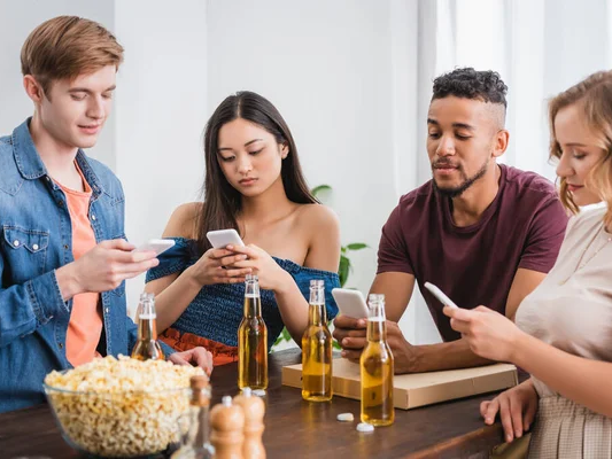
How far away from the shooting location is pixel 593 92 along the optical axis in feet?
5.53

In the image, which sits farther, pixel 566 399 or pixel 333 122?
pixel 333 122

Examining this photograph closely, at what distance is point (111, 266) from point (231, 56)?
3.40 metres

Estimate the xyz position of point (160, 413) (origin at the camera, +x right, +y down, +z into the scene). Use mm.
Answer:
(-238, 301, 1304)

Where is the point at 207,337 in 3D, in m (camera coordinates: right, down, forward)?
(-0.32, 0.36, 2.62)

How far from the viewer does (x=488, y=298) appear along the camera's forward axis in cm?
246

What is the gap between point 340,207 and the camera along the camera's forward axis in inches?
185

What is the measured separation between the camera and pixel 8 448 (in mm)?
1496

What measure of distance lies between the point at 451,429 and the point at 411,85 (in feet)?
9.89

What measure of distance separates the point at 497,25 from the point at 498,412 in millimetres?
2627

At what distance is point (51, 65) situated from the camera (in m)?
1.97

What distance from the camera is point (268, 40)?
494 cm

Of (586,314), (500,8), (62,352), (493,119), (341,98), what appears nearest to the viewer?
(586,314)

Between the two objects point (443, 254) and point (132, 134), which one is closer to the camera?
point (443, 254)

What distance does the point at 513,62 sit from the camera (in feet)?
12.4

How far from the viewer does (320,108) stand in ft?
15.6

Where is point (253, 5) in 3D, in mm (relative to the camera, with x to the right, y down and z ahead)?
(-330, -1402, 4988)

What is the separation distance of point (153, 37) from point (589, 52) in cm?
242

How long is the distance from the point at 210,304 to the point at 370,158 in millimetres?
2137

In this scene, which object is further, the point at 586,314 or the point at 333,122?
the point at 333,122

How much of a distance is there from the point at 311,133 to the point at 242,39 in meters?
0.78

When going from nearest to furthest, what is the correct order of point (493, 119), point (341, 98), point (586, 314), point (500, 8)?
point (586, 314)
point (493, 119)
point (500, 8)
point (341, 98)

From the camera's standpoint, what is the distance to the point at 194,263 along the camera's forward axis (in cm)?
275
